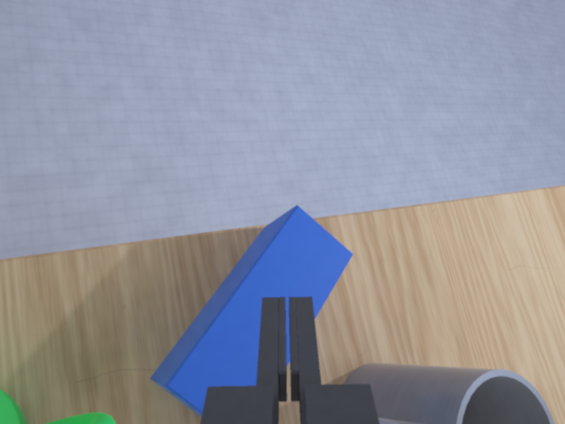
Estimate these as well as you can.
- Checking: how far is the spot at pixel [280, 159] from my camera right now? Answer in a sentence.
- It's roughly 111 centimetres from the lens.
- Please report the distance between the lens and the spot at pixel [471, 171]. Tell me briefly.
- About 141 centimetres from the camera.
- Depth to the block at pixel [236, 307], please. Tell me briefly.
- Approximately 21 centimetres.
